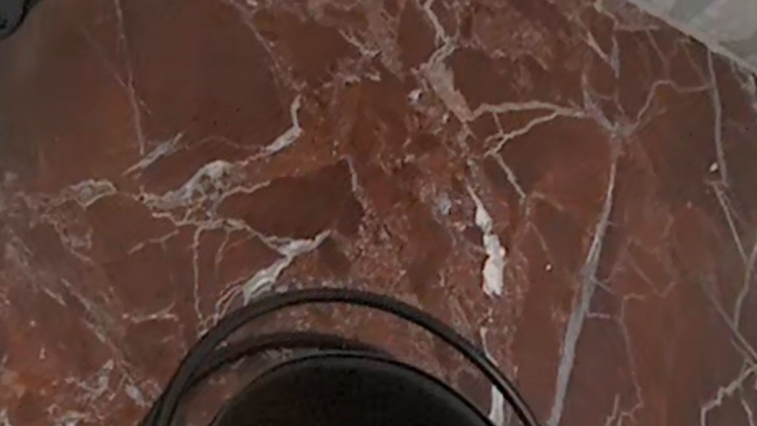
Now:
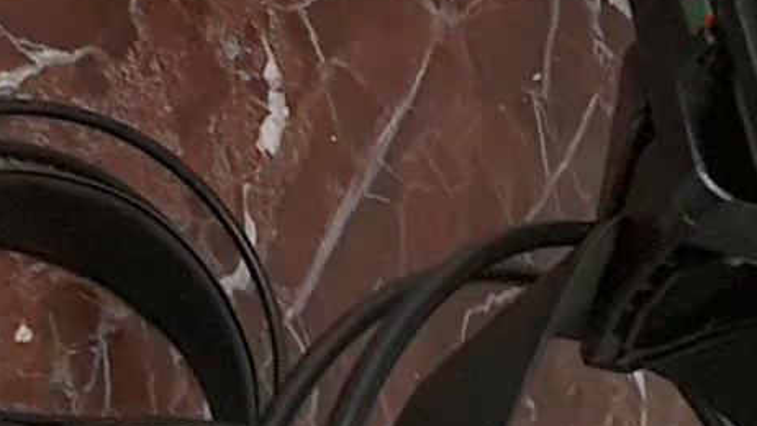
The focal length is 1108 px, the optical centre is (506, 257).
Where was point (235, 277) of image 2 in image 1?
[498, 414]
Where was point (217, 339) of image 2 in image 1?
out of view
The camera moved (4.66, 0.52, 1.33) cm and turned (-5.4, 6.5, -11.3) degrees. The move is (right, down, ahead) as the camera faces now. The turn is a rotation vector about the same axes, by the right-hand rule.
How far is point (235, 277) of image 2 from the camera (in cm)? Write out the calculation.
Match in image 1: (498, 414)
Lens distortion: small, but non-square pixels can throw off triangulation
Depth ~ 48.5 cm
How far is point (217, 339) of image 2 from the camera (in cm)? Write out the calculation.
Match in image 1: out of view, so can't triangulate
Depth ~ 42.5 cm
